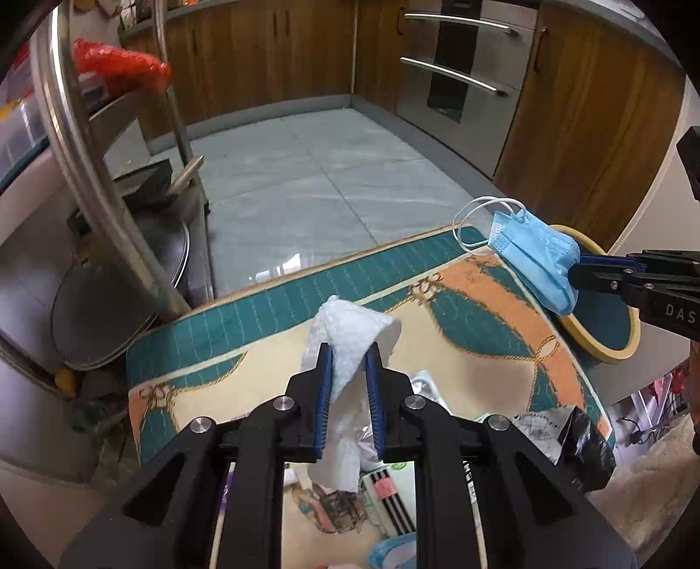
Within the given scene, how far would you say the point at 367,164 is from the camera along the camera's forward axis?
0.927 metres

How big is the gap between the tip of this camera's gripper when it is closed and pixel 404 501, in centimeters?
14.5

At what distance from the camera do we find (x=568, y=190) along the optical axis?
1.563 feet

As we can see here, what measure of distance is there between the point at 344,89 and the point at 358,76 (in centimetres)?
12.7

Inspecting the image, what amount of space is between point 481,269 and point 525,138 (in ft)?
1.770

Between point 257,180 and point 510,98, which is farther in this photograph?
point 257,180

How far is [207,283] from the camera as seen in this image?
458mm

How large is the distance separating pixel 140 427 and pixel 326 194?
2.489 feet

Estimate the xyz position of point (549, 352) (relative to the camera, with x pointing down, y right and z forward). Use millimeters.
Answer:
(80, 245, 252)

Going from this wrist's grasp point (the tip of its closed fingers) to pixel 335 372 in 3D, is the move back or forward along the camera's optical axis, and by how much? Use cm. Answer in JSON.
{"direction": "back", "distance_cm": 2.3}

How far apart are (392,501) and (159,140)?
1.664 metres

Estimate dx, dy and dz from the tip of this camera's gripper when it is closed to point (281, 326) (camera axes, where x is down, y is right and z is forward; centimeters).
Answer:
(0.6, -6.7, 14.0)

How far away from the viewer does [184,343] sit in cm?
24.2

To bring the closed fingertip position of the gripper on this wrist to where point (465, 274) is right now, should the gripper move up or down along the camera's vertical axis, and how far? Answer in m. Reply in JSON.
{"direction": "up", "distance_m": 0.051}

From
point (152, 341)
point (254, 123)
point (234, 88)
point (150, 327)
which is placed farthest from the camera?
point (254, 123)

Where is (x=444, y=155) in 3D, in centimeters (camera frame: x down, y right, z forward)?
(-49.8, 36.6, 88.4)

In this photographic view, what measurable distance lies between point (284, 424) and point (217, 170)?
1100 mm

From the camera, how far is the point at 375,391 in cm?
8.0

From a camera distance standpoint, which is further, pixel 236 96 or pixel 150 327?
pixel 236 96

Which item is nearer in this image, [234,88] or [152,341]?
[152,341]

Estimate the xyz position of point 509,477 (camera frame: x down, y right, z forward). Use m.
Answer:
(0.043, 0.036, 0.041)

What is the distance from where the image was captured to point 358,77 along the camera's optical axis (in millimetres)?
1167

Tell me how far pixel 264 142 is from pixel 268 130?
16.0 cm

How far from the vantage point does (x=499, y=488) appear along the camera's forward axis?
41 millimetres

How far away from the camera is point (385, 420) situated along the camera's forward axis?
6.7 centimetres

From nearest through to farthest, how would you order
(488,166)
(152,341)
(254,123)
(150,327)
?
(152,341)
(150,327)
(488,166)
(254,123)

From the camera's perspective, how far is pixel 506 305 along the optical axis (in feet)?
0.960
